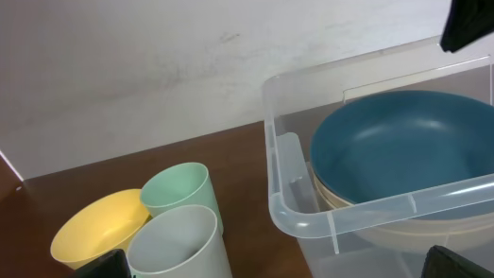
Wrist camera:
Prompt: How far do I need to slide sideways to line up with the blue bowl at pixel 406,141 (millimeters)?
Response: Right 153 mm

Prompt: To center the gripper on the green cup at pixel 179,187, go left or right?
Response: Left

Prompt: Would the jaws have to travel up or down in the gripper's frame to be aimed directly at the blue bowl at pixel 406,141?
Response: Down

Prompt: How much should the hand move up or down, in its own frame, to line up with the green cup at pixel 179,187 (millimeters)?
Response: Down 121 mm

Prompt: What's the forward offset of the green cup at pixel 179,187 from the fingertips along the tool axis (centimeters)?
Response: 23.8 cm

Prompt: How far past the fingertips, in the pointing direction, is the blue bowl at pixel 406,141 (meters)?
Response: 0.272 m

